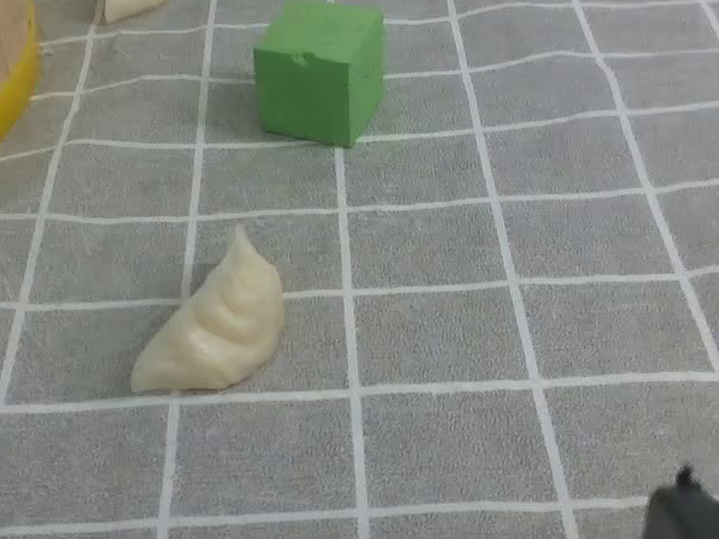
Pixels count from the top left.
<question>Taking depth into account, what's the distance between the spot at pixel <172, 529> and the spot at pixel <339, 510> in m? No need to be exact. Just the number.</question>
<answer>0.04</answer>
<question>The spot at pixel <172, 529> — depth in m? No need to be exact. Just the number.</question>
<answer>0.26</answer>
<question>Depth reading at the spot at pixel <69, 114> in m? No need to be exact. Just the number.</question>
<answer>0.40</answer>
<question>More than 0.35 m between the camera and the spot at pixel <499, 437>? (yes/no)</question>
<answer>no</answer>
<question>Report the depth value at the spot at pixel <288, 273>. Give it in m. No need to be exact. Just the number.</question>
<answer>0.33</answer>
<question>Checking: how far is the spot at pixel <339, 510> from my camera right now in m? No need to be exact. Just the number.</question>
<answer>0.26</answer>
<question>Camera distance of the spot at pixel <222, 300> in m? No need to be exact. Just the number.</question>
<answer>0.29</answer>
